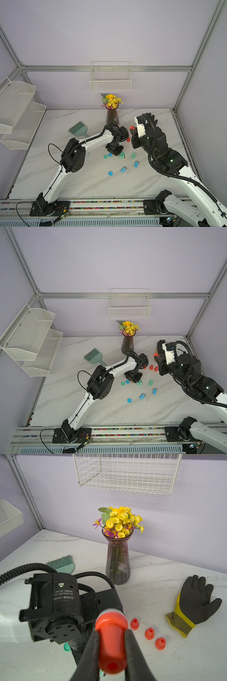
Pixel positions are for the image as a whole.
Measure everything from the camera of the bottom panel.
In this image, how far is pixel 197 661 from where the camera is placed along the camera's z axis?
356 millimetres

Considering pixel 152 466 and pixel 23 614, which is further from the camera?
pixel 152 466

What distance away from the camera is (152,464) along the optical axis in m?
0.400

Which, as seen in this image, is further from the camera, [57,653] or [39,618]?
[57,653]

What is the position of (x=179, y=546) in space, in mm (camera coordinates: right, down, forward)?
(289, -88, 563)

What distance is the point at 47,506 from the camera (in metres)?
0.715

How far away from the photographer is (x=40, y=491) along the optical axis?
26.06 inches

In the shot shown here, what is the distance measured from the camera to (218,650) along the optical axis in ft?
1.220

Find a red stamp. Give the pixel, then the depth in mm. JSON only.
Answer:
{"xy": [111, 642], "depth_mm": 78}

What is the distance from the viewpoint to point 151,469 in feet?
1.344

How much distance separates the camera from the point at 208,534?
48.8 centimetres

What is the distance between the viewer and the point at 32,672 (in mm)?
347

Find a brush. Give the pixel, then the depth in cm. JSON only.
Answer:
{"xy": [62, 564], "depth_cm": 59.3}

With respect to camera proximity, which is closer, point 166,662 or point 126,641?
point 126,641

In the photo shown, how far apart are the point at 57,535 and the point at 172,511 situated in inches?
24.81

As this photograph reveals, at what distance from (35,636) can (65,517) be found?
0.679m

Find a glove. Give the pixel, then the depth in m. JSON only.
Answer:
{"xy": [194, 603], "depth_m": 0.442}

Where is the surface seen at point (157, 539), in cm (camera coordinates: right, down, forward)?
(19.9, -12.2, 58.4)

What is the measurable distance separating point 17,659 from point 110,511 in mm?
476

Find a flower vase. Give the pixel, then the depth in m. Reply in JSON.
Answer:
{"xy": [118, 560], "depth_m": 0.441}
